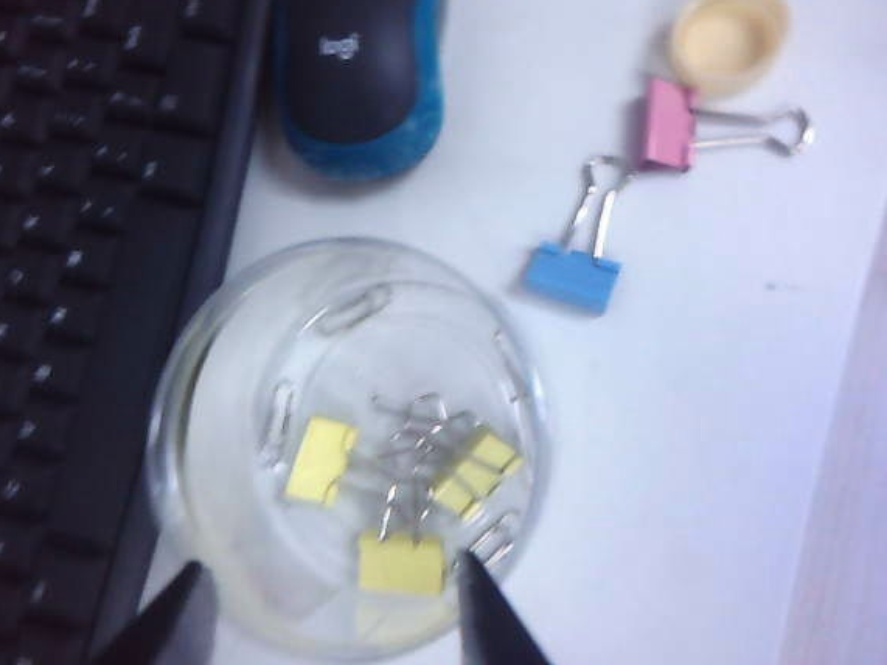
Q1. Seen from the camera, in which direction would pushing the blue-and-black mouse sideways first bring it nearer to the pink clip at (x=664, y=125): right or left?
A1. Right.

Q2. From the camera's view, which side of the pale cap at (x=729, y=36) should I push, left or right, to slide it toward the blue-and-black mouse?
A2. Right.

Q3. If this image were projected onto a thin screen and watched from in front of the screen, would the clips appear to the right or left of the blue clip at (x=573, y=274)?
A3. Left.

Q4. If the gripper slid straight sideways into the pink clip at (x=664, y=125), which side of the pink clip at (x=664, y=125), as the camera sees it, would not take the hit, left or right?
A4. Right.

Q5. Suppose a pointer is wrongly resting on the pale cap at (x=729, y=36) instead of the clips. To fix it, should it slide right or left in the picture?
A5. Left.

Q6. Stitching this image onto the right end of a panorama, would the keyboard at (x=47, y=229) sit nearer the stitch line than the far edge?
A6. Yes.

